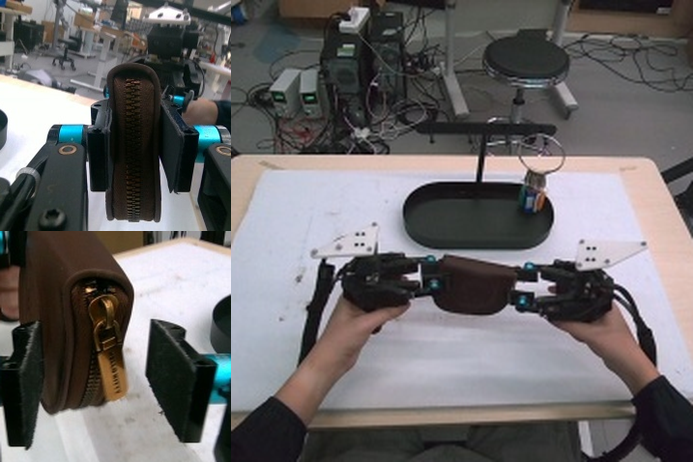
Query: How far from the camera would you say the pouch near (72, 301) is?
Result: roughly 0.123 meters
Query: When you look at this picture and think about how far things are from the camera, which would you say is nearer, pixel (55, 263) or pixel (162, 416)?
Result: pixel (55, 263)
Query: Does pixel (55, 452) appear deeper in the image than pixel (217, 257)?
Result: no
Query: Camera distance of pixel (196, 460)?
Result: roughly 0.214 meters
Query: Estimate the distance between the camera and pixel (89, 364).
Result: roughly 0.135 meters
Query: Need depth of pixel (124, 456) from the camera.
Result: roughly 0.218 meters
